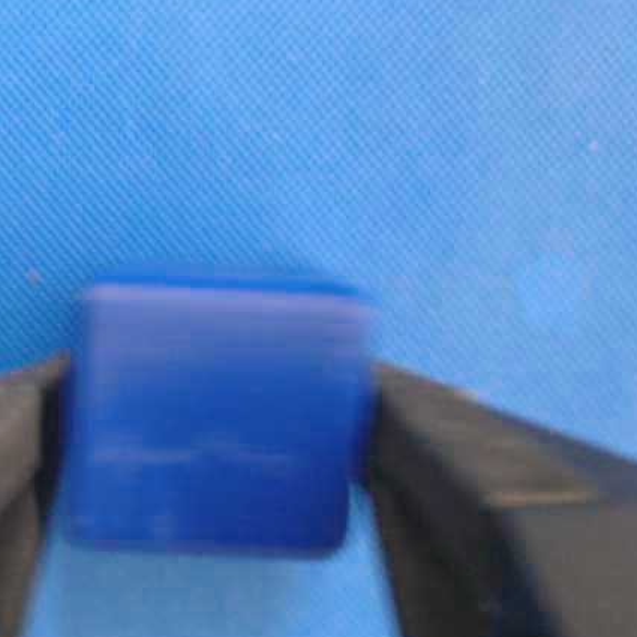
Give your best guess for how wide the blue block is. Report lengths in cm. Answer in JSON.
Answer: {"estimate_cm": 4.2}
Tell me the distance between the camera and the blue block. Report lengths in cm. Answer in JSON.
Answer: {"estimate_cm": 13.5}
